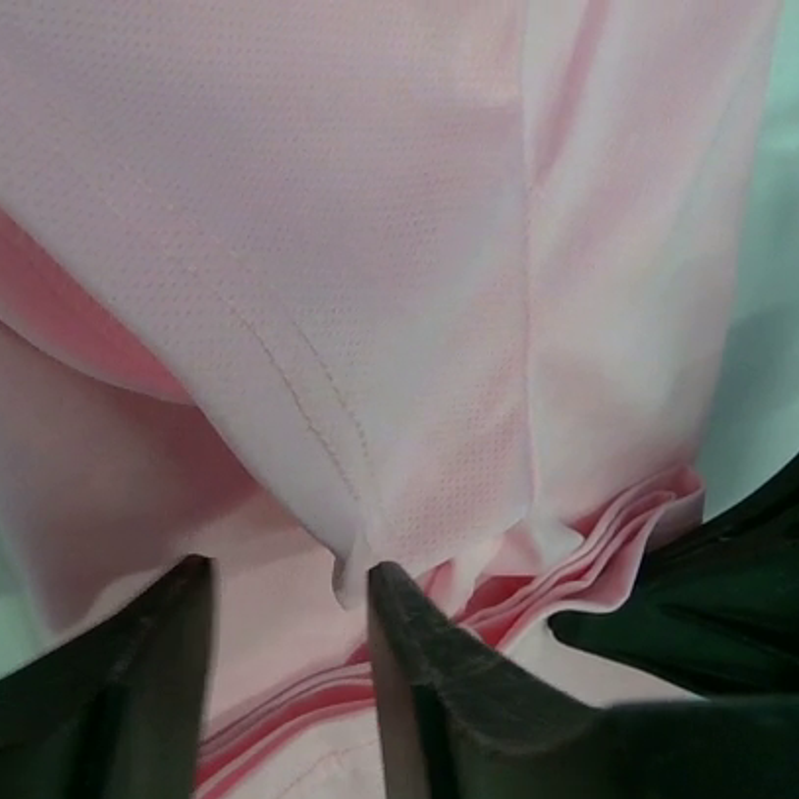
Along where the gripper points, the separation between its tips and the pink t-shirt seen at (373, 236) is 3.8 cm.
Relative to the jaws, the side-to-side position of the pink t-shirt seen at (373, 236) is 1.6 cm right.
